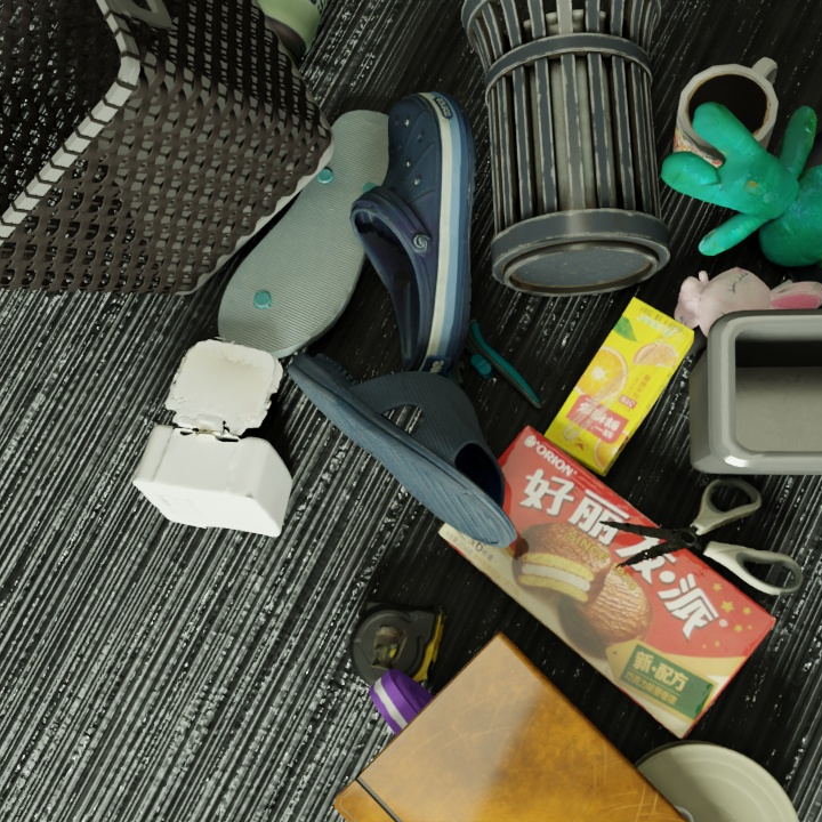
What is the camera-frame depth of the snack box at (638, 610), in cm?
80.5
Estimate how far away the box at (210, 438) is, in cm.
85.8
